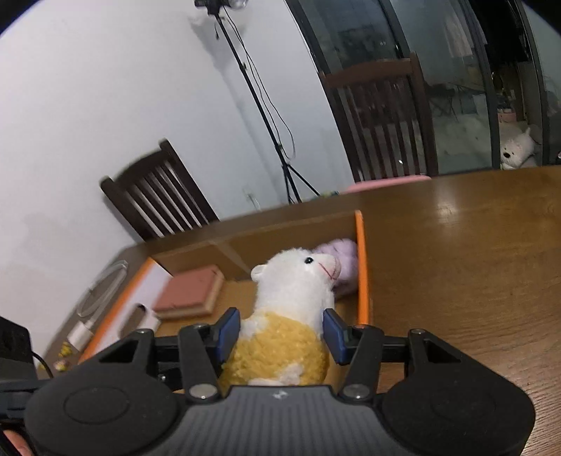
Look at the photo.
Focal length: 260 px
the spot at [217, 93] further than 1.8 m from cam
Nope.
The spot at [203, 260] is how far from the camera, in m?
Depth: 0.365 m.
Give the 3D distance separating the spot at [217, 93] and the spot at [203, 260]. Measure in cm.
~146.4 cm
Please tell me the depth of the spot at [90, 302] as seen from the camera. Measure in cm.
Around 54.5 cm.
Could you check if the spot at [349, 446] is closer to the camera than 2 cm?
Nope.
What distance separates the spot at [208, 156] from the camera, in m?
Approximately 1.277 m.
